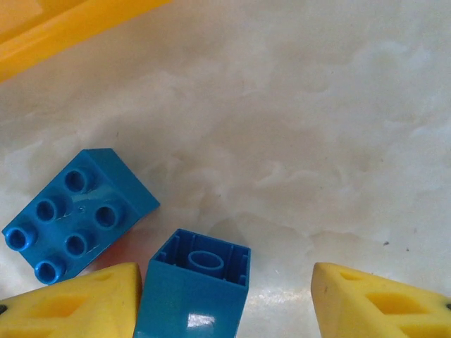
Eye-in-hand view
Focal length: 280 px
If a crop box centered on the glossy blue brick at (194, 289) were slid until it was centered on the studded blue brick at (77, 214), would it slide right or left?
Left
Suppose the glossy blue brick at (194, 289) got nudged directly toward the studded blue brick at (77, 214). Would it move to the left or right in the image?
Left
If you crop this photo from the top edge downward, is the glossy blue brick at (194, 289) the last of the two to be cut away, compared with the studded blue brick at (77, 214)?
Yes
